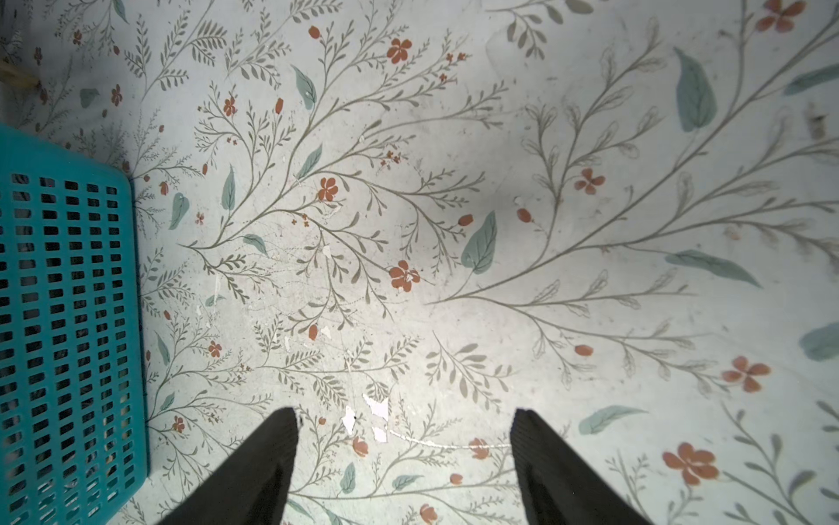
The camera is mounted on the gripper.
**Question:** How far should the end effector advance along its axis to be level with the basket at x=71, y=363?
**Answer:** 9.8 centimetres from the fingertips.

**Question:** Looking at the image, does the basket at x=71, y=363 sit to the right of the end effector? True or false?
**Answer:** False

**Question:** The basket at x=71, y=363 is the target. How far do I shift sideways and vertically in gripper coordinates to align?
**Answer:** The gripper should go 25.1 centimetres to the left and 7.6 centimetres down.

